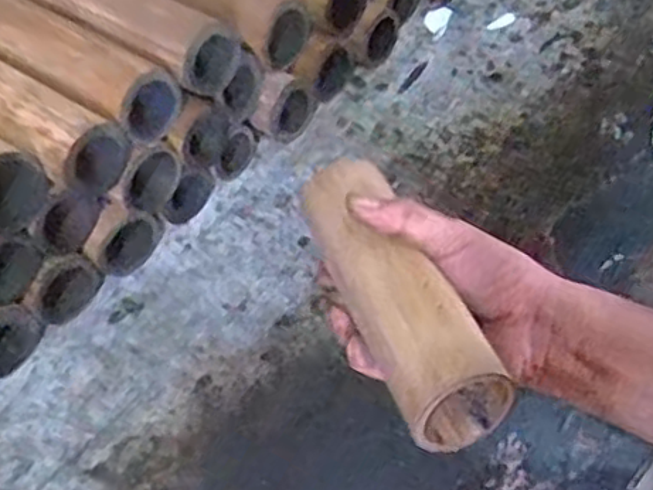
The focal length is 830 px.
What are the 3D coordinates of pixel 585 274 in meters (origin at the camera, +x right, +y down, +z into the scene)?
(0.187, 0.021, 0.584)

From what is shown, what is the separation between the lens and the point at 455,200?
0.637 metres

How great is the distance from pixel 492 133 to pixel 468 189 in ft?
0.216

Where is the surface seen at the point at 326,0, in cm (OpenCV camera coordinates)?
(0.1, -19.4, 67.5)

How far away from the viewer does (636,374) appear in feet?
1.336

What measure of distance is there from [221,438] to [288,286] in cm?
12.4

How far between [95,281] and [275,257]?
5.16 inches

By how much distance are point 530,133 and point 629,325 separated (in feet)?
0.938

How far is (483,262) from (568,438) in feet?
0.491

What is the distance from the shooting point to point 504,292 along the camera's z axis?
1.384ft

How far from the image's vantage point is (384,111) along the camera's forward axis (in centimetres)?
71.0

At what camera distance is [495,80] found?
2.343 ft

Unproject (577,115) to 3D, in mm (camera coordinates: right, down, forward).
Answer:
(206, -107, 670)

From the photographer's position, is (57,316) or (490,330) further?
(57,316)

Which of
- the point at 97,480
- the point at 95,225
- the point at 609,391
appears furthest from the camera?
the point at 95,225

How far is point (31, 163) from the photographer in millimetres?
543

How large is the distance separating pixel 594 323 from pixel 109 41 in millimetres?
378

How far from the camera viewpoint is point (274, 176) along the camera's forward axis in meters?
0.682

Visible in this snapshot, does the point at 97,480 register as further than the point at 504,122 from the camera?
No

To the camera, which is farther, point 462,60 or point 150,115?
point 462,60

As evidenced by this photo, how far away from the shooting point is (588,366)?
16.25 inches

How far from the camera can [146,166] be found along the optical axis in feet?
1.966

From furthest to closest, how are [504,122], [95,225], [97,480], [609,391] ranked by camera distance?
[504,122] > [95,225] > [97,480] > [609,391]
